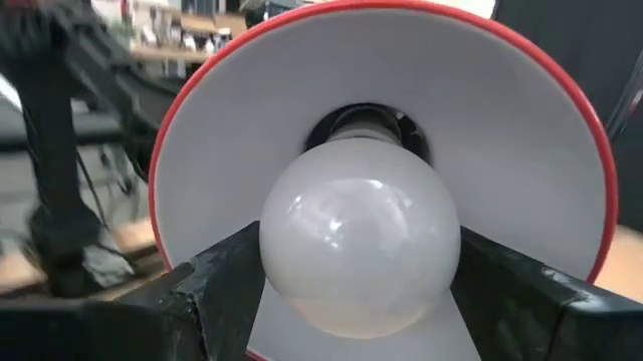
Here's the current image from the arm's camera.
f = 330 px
Which way do you tap the white-lined shade at 512,140, right or left in this view, to open the gap between it and the socket at 367,119? Answer: right
Would the pale white lightbulb at 358,236 take up less of the picture if it were relocated to the socket at 367,119's position? Answer: yes
If you numbered the white-lined shade at 512,140 and the socket at 367,119 from right to left, which would get number 1: the white-lined shade at 512,140 or the socket at 367,119? Answer: the white-lined shade
At a constant speed, which of the socket at 367,119 or the pale white lightbulb at 358,236 would the camera reach later if heading straight for it? Answer: the socket
